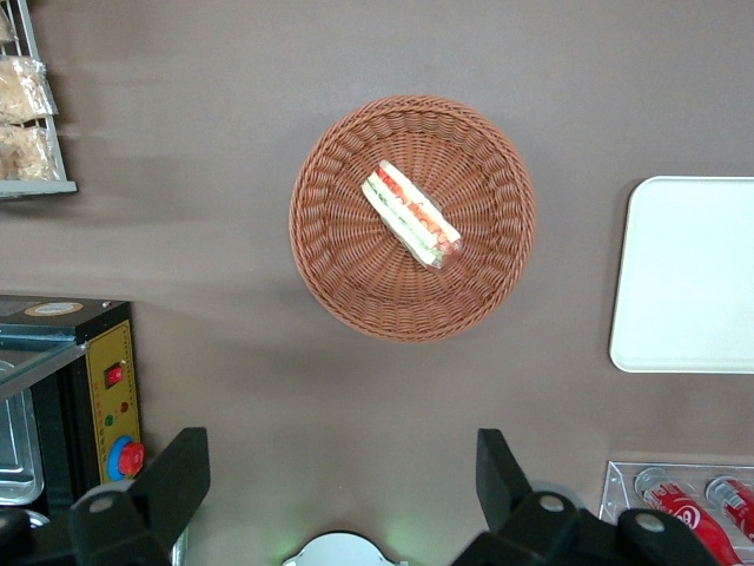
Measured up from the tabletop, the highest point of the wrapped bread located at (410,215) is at 13.2 cm.
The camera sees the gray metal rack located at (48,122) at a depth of 54.8 cm.
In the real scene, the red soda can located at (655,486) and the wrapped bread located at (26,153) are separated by 94.9 cm, point to point.
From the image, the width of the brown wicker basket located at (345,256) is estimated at 28.8 cm.
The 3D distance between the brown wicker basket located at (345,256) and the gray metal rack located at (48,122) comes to 39.2 cm.
